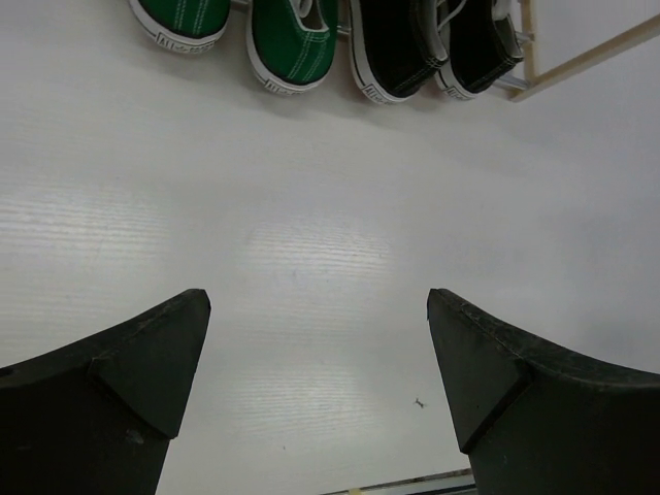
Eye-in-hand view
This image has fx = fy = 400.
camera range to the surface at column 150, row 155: 307 millimeters
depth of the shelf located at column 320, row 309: 360 millimeters
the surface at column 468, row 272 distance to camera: 438 millimeters
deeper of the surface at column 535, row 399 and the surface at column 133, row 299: the surface at column 133, row 299
